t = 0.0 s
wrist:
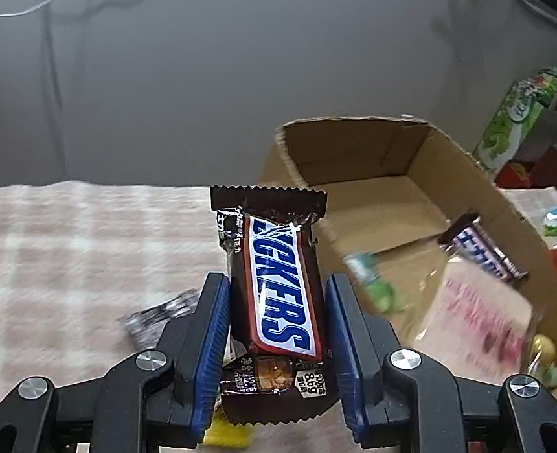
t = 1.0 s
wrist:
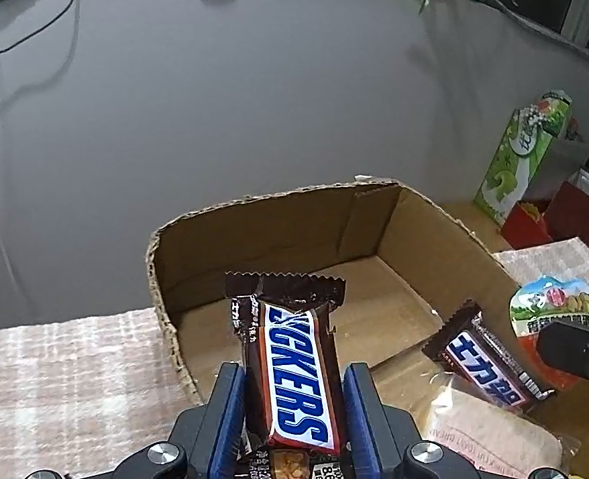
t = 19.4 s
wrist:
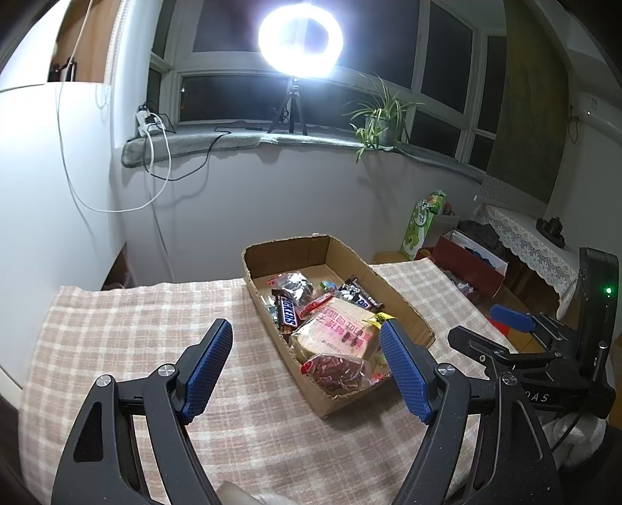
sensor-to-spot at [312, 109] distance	124.8 cm.
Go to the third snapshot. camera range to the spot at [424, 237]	87.7 cm.
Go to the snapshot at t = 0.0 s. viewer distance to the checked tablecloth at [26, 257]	20.9 cm.
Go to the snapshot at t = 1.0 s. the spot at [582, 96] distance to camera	77.2 cm.
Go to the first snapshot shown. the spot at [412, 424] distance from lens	6.5 cm.
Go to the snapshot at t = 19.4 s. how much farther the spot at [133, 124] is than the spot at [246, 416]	36.0 cm.
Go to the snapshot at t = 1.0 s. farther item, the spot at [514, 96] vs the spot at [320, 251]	The spot at [514, 96].
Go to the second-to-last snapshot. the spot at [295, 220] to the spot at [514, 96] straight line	71.4 cm.
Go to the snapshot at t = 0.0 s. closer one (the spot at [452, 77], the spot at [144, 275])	The spot at [144, 275].
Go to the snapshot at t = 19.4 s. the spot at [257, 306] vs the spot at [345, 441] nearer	The spot at [345, 441].
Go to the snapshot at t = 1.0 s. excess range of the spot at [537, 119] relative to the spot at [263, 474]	58.8 cm.
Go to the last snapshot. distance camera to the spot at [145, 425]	16.1 cm.
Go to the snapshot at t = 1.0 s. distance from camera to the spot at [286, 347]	11.0 cm.
